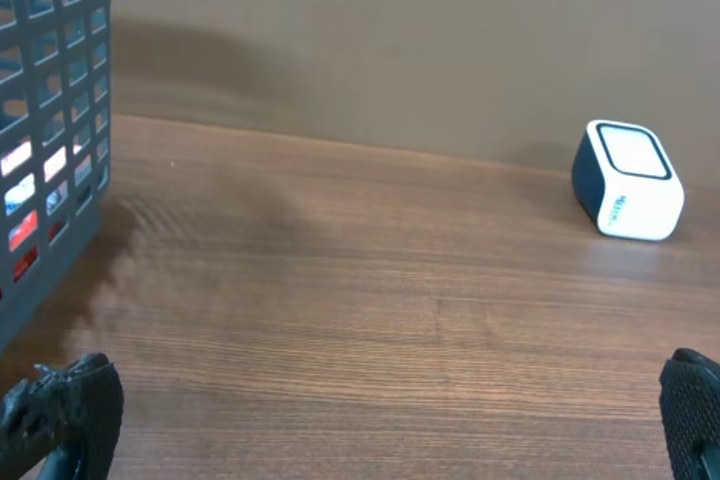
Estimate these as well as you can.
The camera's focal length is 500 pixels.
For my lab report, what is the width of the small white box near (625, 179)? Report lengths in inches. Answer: About 4 inches.
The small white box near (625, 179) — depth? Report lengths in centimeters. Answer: The small white box near (625, 179) sits about 51 centimeters away.
